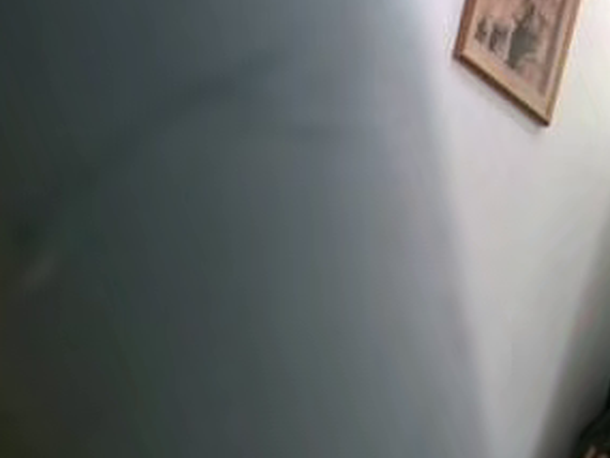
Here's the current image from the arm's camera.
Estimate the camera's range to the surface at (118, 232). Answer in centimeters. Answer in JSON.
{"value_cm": 5.2}

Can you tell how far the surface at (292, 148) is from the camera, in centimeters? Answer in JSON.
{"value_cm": 5.7}

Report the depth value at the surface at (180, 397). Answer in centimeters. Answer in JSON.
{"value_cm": 5.3}

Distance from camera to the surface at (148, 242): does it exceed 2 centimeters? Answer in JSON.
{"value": true}

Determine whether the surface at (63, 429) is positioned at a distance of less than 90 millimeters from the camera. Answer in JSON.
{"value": true}

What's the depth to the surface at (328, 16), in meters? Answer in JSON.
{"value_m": 0.059}

